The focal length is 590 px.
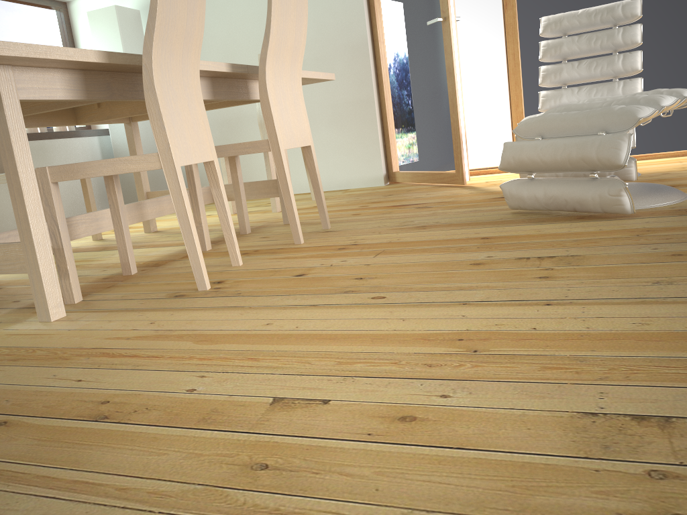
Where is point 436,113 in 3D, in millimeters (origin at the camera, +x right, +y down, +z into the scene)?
(595, -808, 3811)

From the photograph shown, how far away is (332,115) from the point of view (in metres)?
4.43

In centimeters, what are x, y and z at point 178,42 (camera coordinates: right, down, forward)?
(-52, -62, 188)

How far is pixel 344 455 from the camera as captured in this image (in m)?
0.81

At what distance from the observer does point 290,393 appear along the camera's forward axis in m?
1.02

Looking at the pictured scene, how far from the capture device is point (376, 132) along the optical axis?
14.2ft

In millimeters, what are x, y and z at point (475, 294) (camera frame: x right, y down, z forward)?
(322, 134, 1452)

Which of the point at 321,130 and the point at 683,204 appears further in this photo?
the point at 321,130

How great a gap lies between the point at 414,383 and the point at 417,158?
10.6 feet

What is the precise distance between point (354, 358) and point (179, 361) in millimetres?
383

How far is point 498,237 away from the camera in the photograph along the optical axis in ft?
6.81

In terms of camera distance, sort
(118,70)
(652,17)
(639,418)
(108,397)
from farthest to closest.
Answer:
(652,17)
(118,70)
(108,397)
(639,418)

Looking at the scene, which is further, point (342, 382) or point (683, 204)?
point (683, 204)

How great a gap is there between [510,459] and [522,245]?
4.11 feet

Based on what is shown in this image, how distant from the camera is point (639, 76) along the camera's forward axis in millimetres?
3831

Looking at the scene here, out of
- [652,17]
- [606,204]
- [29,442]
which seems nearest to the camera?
[29,442]

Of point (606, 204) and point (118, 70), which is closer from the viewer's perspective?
point (118, 70)

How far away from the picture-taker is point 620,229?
77.4 inches

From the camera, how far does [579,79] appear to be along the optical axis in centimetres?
351

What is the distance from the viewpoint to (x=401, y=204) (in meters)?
3.27

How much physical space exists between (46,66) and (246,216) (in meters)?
1.31

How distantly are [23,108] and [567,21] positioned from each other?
299 centimetres

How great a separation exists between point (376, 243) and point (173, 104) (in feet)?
2.91
